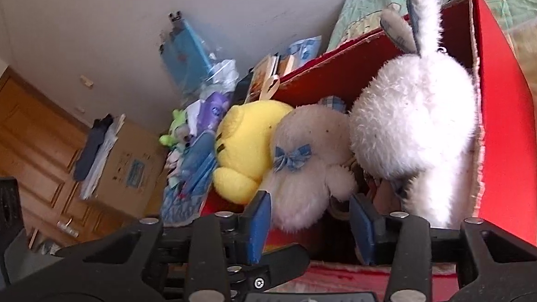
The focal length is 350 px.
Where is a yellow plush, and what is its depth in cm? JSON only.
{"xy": [248, 143], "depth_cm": 32.1}
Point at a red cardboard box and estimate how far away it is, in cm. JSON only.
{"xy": [508, 101], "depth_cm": 19.6}
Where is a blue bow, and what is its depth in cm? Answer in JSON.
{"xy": [294, 159], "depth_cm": 26.9}
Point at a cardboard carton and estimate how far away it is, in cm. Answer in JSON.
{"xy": [130, 157], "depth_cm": 120.3}
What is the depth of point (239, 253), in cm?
9.4
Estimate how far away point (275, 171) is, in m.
0.28
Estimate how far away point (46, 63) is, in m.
1.54
